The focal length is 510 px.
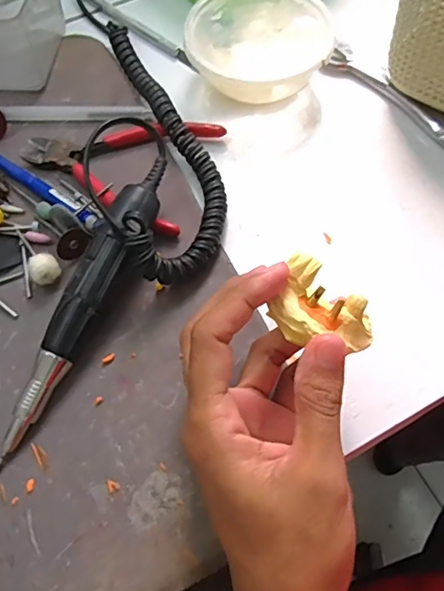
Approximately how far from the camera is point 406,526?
95.5 centimetres

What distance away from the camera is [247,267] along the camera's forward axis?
1.015ft

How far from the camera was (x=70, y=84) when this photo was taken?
1.241 ft

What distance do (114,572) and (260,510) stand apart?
0.092m

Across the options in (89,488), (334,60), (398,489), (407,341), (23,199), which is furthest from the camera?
(398,489)

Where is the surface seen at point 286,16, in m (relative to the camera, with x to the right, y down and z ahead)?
(0.045, -0.194, 0.344)

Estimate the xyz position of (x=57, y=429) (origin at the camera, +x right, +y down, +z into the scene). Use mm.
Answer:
(-86, 70, 271)

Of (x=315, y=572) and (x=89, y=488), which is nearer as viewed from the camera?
(x=315, y=572)

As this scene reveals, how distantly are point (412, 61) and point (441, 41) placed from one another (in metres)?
0.025

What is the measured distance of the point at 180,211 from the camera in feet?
1.075

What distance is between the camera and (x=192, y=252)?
0.299 metres

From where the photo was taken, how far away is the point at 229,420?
20.9 centimetres

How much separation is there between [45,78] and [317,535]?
1.170 feet

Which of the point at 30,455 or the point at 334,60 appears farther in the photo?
the point at 334,60

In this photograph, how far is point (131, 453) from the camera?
0.872ft

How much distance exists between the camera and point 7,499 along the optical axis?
25.8cm

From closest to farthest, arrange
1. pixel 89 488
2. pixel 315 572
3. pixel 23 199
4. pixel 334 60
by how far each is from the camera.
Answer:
pixel 315 572 < pixel 89 488 < pixel 23 199 < pixel 334 60

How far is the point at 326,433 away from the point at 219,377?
0.158ft

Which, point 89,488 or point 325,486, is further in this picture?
point 89,488

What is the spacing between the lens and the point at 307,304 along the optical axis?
8.64 inches

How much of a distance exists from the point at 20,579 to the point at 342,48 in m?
0.400

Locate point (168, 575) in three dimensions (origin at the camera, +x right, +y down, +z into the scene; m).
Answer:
(-0.025, 0.130, 0.241)

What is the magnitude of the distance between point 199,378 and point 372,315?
13.6 centimetres
